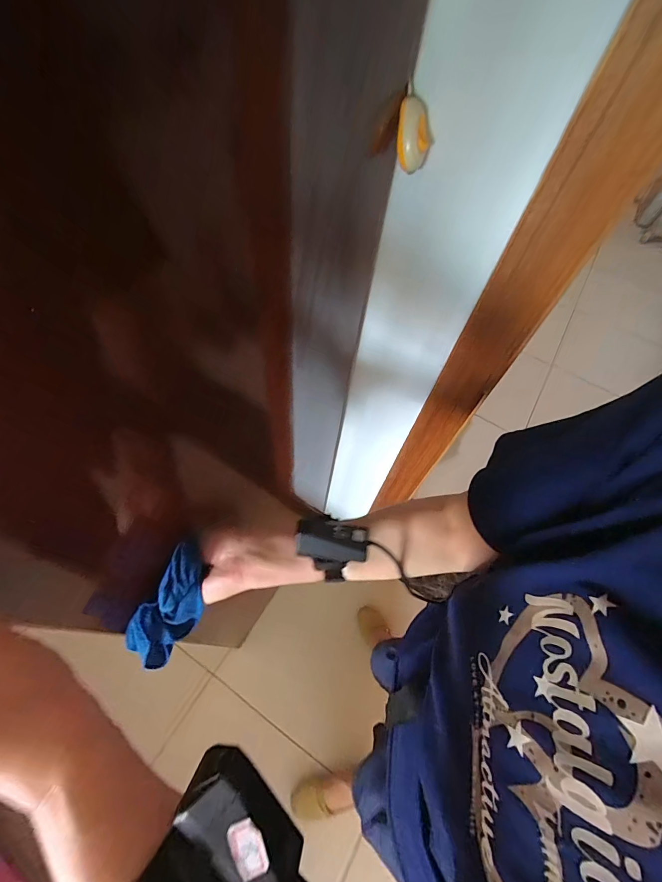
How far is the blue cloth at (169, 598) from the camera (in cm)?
36.8
